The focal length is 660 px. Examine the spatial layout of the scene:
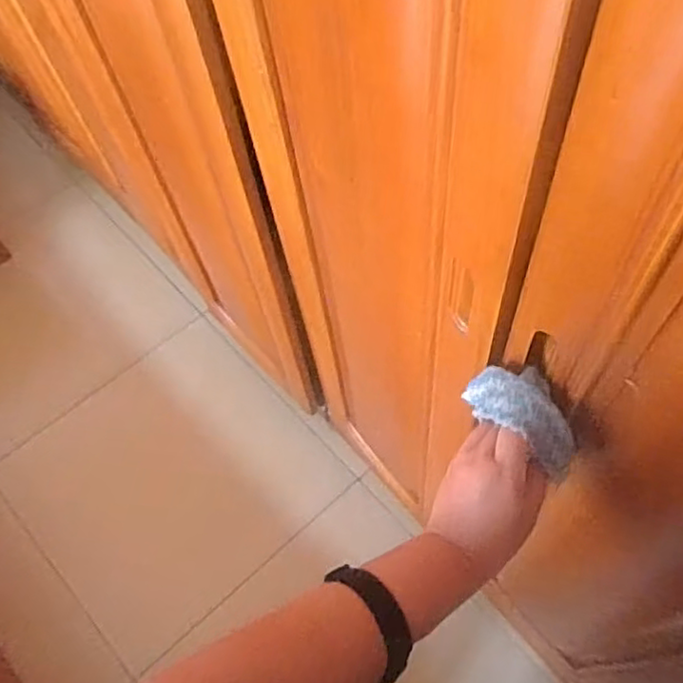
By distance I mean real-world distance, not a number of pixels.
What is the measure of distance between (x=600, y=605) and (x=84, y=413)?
4.572 ft

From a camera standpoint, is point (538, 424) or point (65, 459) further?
point (65, 459)

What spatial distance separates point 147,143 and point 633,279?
3.288 feet

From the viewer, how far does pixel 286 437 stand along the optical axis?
1.737 meters

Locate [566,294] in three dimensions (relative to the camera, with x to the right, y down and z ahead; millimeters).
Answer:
(156, -32, 438)

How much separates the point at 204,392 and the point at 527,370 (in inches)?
54.70

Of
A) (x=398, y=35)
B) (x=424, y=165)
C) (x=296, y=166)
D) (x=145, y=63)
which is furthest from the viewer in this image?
(x=145, y=63)

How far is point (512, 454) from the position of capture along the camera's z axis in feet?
1.615

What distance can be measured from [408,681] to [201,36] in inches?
56.44

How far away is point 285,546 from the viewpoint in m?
1.681

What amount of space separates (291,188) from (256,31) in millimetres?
224

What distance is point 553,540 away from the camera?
1.398 meters

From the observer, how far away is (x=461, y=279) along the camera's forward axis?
0.534 meters

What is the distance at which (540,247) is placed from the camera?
1.395 feet

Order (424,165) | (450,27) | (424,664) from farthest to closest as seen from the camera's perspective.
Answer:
1. (424,664)
2. (424,165)
3. (450,27)

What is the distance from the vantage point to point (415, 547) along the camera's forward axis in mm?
480

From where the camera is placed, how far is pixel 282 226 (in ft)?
3.077

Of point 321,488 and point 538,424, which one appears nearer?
point 538,424

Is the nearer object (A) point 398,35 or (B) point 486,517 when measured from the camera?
(A) point 398,35

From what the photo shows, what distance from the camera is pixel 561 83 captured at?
1.035ft

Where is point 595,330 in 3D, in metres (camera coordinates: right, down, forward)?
(0.174, -0.007, 0.429)

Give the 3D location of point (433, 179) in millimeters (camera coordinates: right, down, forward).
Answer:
(69, -117, 478)

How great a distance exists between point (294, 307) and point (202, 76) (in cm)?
46.7
